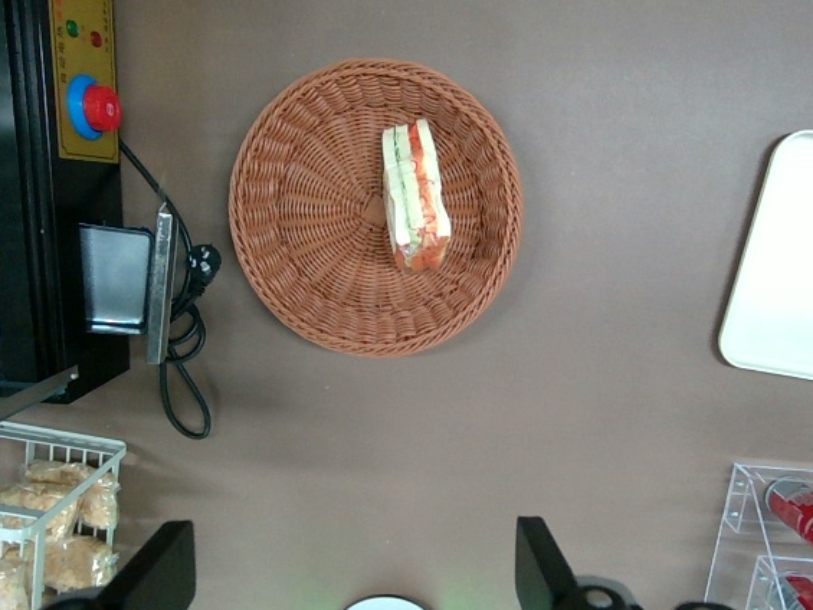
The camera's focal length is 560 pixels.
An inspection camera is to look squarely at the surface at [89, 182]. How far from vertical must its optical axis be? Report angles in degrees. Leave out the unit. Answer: 89
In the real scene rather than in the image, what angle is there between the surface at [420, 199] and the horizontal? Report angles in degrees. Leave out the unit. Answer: 29
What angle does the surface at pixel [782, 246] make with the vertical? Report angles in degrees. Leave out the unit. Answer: 90
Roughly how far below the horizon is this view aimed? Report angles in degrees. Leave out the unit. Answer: 79
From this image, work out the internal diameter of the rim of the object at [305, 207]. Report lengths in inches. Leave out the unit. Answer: 10.7
